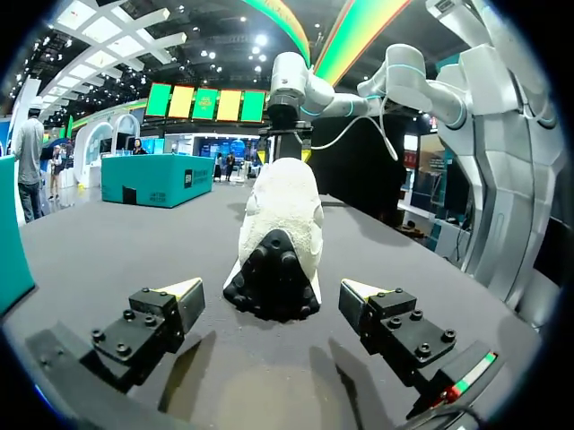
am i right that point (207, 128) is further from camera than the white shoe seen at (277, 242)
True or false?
True
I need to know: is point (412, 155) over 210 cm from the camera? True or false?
True
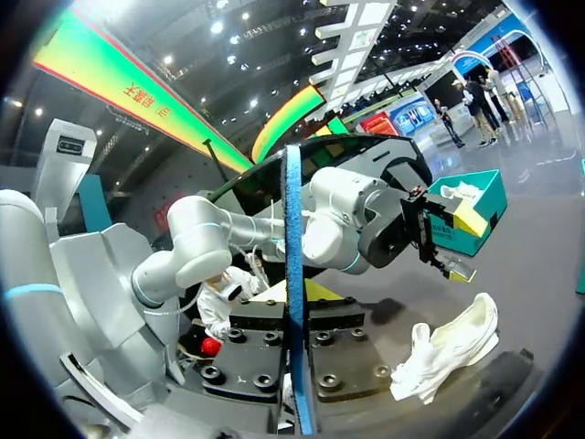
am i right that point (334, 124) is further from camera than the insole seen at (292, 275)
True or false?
True
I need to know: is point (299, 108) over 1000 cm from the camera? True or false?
False
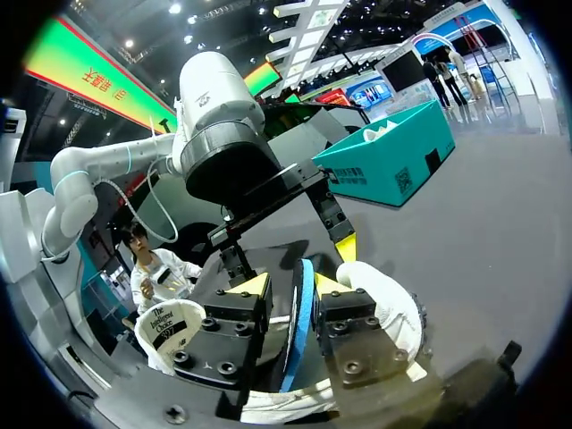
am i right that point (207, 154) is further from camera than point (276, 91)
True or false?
False
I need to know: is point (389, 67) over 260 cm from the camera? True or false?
True
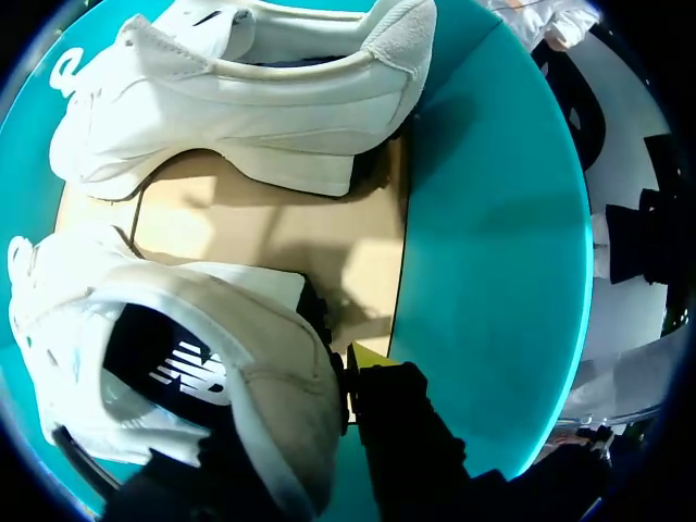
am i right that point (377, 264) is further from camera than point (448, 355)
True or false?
True
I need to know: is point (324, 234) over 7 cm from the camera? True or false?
True
